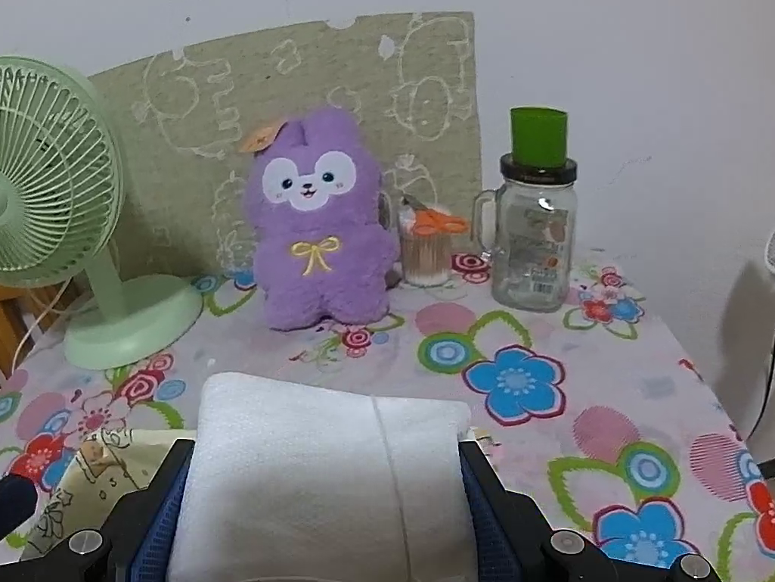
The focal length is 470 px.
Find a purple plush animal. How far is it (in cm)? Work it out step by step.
Pixel: (315, 237)
Edge pixels: (255, 232), (378, 210)
Apparent size = sqrt((378 - 255)^2 + (232 - 210)^2) = 125 px
Actual size ≈ 11.9 cm
Distance from the camera = focal length * actual size / apparent size = 470 * 11.9 / 125 = 44.7 cm
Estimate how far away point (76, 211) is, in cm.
32.9
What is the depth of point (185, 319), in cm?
48.4
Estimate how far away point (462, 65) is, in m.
0.42
